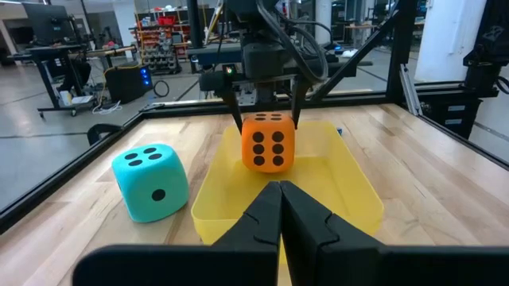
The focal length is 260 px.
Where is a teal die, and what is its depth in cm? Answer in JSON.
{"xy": [149, 171], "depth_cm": 32.0}
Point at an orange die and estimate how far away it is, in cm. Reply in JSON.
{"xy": [267, 127], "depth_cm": 38.1}
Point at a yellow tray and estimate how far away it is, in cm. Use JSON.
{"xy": [326, 173], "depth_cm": 42.0}
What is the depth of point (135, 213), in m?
0.33
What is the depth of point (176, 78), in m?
5.35
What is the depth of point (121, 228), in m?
0.34
